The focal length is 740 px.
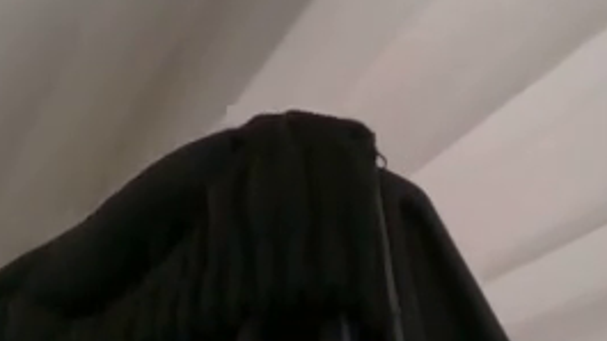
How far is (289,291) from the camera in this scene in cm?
9.1

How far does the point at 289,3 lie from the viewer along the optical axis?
1.952 feet

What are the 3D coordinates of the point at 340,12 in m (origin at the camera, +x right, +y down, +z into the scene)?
(0.029, -0.120, 0.586)

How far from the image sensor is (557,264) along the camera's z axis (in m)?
0.819

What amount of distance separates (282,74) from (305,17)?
0.070 m

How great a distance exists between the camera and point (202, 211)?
0.116m

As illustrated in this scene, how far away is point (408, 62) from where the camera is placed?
0.620m

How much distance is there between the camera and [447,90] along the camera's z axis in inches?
25.08

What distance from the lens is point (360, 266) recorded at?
95 millimetres

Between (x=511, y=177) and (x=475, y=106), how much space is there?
0.104 meters

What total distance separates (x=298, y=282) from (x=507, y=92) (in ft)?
1.852

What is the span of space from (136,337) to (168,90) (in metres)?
0.637

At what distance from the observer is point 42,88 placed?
2.514 ft

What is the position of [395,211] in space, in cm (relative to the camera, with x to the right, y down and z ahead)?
(1.4, 0.6, 11.1)

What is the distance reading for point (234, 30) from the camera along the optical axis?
0.638m

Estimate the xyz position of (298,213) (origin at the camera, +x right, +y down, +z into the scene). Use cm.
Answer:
(0.0, 0.6, 10.0)

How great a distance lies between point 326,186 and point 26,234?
101.1cm

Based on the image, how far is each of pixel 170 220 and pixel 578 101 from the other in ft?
1.817
